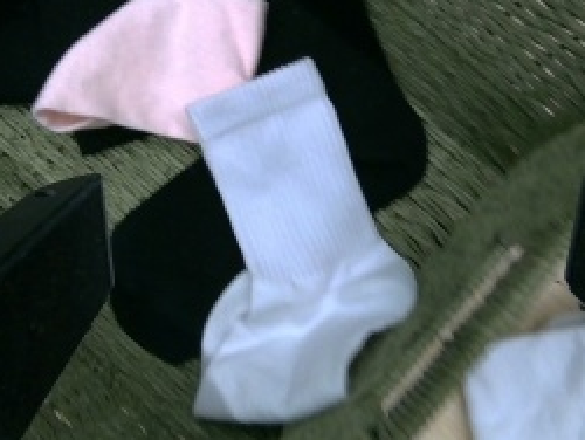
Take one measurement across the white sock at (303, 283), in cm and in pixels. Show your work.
Real size ≈ 16.3 cm
Endpoints: (300, 59), (306, 415)
Size in the image = sqrt((306 - 300)^2 + (415 - 59)^2) = 356 px
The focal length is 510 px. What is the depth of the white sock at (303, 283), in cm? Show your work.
Distance = focal length * real size / size in the image = 510 * 16.3 / 356 = 23.4 cm
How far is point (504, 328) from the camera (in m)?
0.15
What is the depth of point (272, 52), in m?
0.27
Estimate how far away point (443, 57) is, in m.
0.28
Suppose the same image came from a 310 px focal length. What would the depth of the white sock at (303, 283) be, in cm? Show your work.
Distance = focal length * real size / size in the image = 310 * 16.3 / 356 = 14.2 cm
